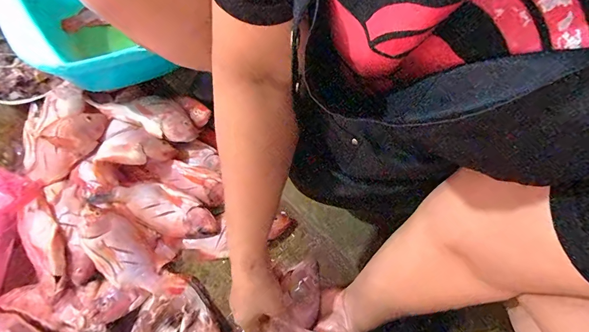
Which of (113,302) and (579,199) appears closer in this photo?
(579,199)

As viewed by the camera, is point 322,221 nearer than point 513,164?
No

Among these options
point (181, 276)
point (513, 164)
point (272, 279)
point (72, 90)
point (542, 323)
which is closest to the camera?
point (513, 164)

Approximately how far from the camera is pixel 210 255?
592 mm

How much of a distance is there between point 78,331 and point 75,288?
6.7 cm

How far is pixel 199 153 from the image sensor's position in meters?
0.624

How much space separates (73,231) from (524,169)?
2.026 feet

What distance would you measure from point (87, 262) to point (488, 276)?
1.866ft

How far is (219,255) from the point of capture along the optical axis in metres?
0.588

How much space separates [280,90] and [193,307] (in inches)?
16.89

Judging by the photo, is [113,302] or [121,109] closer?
[113,302]

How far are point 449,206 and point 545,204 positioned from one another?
0.085 meters

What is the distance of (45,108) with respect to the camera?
2.011 ft

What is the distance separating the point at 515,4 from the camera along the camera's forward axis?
0.122m

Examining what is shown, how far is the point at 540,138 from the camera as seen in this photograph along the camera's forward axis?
212 mm

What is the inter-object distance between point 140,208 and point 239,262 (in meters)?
0.313

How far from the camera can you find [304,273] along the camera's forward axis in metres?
0.462

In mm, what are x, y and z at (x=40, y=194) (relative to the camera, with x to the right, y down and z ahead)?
(-453, 51, 587)

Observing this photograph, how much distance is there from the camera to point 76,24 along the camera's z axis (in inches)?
26.37

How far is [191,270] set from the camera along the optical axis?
587 mm

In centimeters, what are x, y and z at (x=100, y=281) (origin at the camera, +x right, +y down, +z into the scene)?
(-32.0, 19.1, 54.4)

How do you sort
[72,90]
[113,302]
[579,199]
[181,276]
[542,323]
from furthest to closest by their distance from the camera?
[72,90] > [181,276] > [113,302] > [542,323] > [579,199]

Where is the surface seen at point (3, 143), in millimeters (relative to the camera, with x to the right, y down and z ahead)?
(-590, -46, 667)
